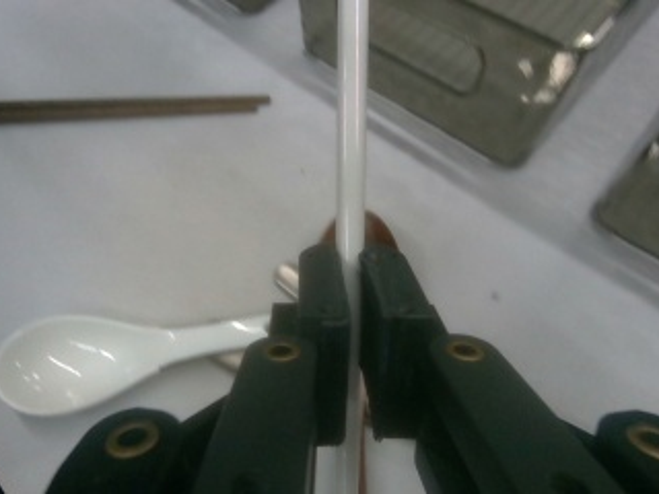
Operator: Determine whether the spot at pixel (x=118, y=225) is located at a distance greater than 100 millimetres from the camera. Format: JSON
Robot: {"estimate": true}
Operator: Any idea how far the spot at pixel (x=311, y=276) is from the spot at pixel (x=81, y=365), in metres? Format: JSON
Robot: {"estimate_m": 0.157}
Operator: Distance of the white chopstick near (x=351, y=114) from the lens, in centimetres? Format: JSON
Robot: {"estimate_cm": 8.1}
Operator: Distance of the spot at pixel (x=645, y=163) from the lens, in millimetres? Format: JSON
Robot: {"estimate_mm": 181}
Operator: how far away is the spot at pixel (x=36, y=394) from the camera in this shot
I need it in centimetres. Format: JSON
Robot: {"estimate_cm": 18.0}
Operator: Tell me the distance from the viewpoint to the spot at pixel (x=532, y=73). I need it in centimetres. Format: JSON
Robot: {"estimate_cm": 18.2}
